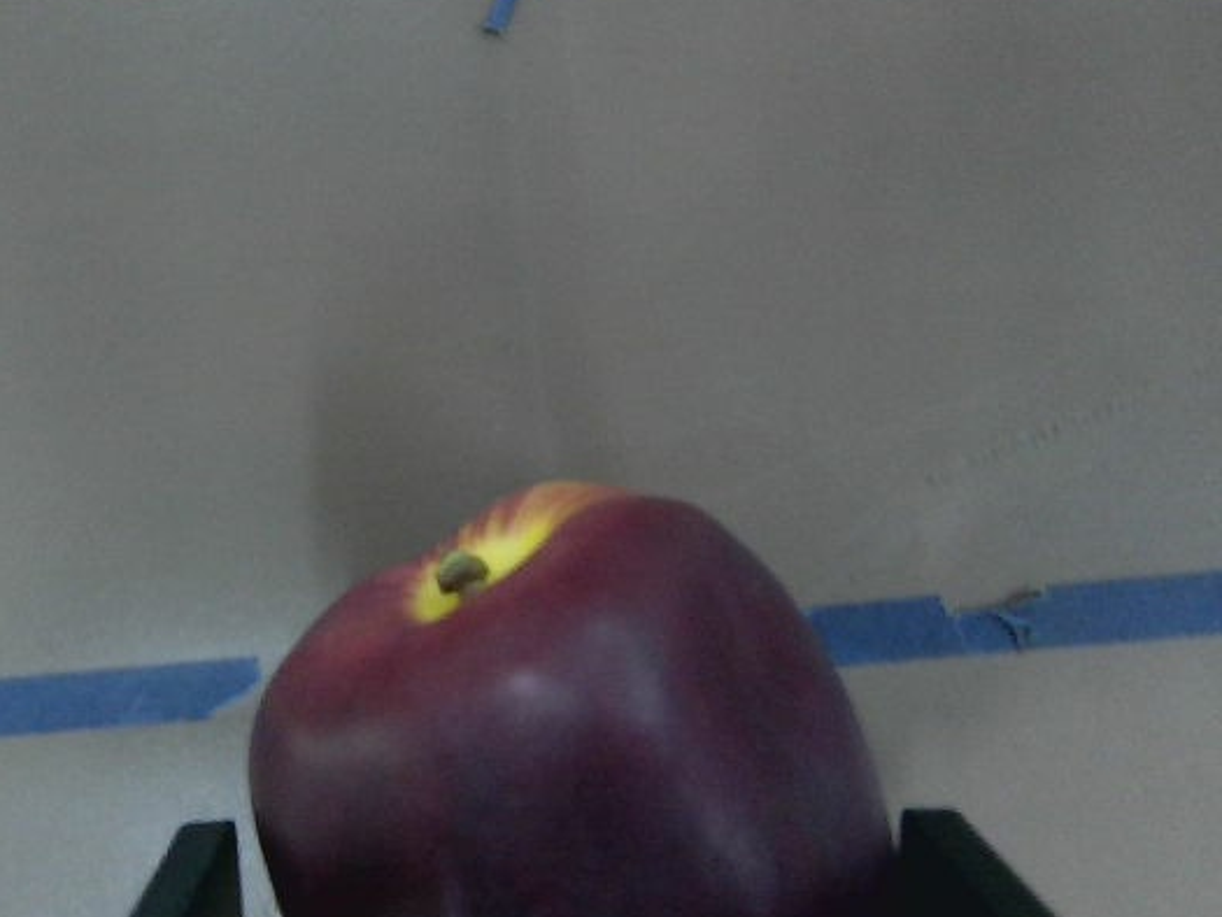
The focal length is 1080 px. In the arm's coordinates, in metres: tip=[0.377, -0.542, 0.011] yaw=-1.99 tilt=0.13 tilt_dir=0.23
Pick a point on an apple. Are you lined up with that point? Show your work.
Apple: pixel (571, 752)
Going straight down, the gripper lands at: (562, 842)
Offset right in the picture: about 0.001 m
Offset up in the picture: about 0.024 m
Picture right, in the arm's axes = (cos(yaw), sin(yaw)) = (cos(-1.99), sin(-1.99)) = (-0.407, -0.913)
Picture up, in the arm's axes = (-sin(yaw), cos(yaw)) = (0.913, -0.407)
Move = offset right * picture right + offset up * picture up = 0.001 * (-0.407, -0.913) + 0.024 * (0.913, -0.407) = (0.022, -0.011) m
Target = tip + move = (0.377, -0.542) + (0.022, -0.011) = (0.399, -0.553) m
Distance to move = sqrt(0.022^2 + (-0.011)^2) = 0.025 m
Lined up (within 0.02 m)? 0.025 >= 0.02, so no
